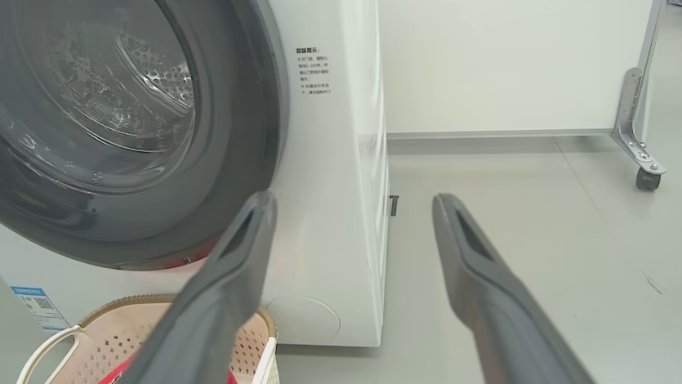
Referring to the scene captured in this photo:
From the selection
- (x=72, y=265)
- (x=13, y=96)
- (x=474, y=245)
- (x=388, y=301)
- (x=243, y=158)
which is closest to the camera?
(x=474, y=245)

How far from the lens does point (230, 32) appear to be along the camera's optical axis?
0.31 meters

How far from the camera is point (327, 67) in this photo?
14.01 inches

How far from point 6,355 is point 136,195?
0.49m

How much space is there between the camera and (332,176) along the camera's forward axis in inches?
16.60

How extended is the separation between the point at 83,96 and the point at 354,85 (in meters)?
0.34

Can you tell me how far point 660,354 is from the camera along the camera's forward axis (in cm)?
56.1

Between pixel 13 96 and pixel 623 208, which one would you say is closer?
pixel 13 96

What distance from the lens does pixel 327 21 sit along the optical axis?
33.3 centimetres

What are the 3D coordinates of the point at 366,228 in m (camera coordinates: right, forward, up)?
(0.028, 0.460, -0.041)

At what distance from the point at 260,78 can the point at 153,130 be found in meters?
0.21

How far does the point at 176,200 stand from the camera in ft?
1.43

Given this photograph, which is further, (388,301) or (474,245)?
(388,301)

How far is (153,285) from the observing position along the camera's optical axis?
1.832ft

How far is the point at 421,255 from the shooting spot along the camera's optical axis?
0.77 meters

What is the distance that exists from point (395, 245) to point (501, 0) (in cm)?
56.1

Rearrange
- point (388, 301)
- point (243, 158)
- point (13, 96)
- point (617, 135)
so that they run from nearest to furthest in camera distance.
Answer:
point (243, 158) → point (13, 96) → point (388, 301) → point (617, 135)

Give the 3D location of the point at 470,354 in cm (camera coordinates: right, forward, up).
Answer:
(18.5, 59.3, -23.4)

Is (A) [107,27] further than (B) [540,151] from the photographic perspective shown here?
No

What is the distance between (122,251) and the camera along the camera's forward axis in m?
0.47

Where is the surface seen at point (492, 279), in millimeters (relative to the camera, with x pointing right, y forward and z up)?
(28, 76, -16)

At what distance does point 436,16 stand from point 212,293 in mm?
920

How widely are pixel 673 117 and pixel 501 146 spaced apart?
0.52 metres
